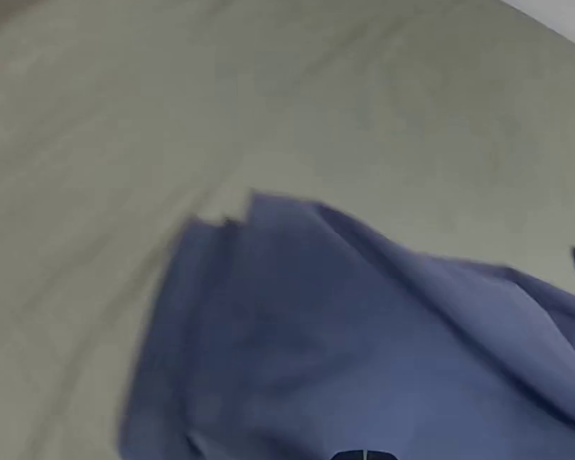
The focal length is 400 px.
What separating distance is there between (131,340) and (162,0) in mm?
360

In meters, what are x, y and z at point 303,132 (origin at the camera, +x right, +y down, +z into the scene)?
(0.009, -0.064, 0.261)

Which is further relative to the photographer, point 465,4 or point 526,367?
point 465,4

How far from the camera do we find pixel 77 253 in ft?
0.585

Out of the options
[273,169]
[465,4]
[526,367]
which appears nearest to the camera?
[526,367]

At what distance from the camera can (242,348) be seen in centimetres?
16.3

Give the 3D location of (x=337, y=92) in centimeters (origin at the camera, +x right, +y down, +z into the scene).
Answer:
(3.5, -10.8, 30.4)

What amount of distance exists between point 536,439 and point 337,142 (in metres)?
0.211

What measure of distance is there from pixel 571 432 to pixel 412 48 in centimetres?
39.0

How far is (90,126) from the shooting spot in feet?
0.767

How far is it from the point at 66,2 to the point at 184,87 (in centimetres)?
23.4

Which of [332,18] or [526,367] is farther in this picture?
[332,18]

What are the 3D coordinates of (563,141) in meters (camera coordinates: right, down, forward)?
(0.280, -0.102, 0.349)

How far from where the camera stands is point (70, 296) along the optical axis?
0.164 meters

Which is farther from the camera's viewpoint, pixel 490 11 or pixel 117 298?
pixel 490 11

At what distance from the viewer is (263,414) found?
146 millimetres

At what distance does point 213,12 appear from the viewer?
14.35 inches

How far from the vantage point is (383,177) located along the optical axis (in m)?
0.248

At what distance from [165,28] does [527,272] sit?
35.0cm

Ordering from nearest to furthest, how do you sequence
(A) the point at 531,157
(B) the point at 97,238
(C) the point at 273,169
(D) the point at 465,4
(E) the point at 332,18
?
(B) the point at 97,238
(C) the point at 273,169
(A) the point at 531,157
(E) the point at 332,18
(D) the point at 465,4

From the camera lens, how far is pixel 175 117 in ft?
0.822

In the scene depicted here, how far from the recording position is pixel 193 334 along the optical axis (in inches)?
6.59

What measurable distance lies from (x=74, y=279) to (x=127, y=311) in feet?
0.102
